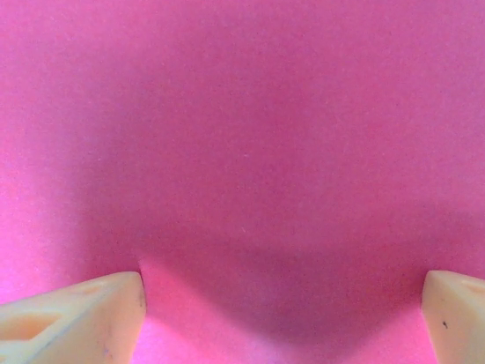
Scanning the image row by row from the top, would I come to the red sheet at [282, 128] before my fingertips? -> yes
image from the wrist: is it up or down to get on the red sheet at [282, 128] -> up
